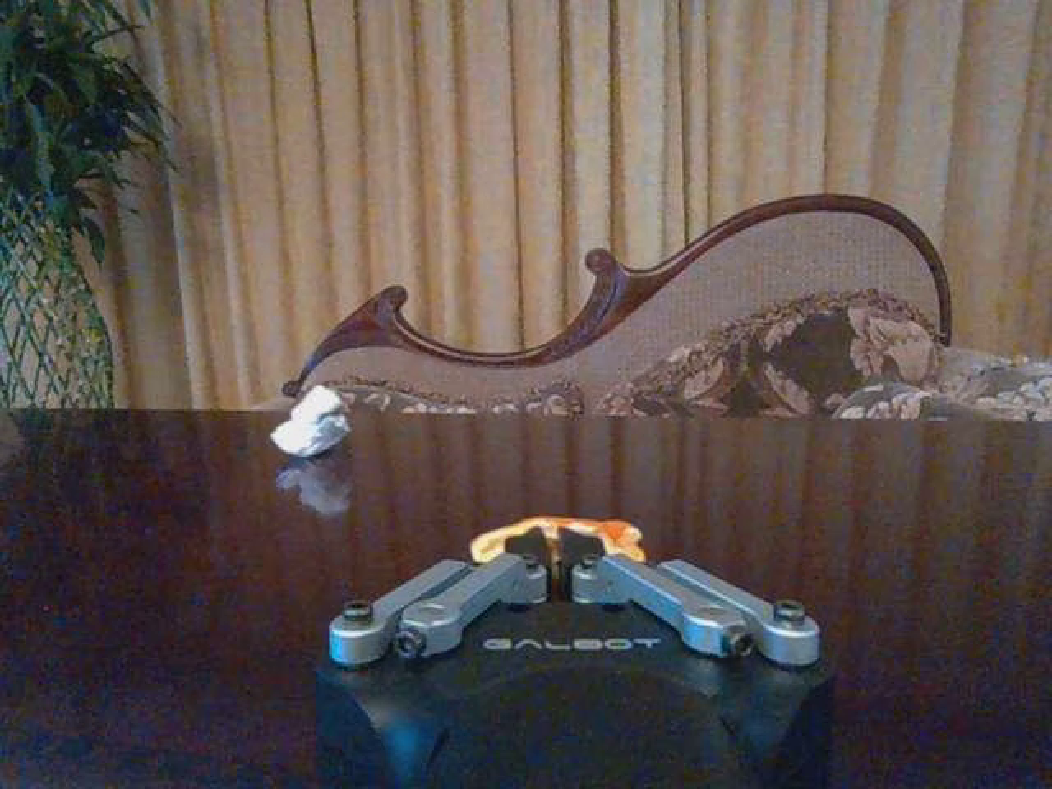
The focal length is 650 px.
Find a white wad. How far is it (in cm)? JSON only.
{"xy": [309, 423], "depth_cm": 39.6}
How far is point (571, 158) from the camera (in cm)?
207.6
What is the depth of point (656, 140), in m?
1.976
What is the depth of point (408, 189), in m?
2.194
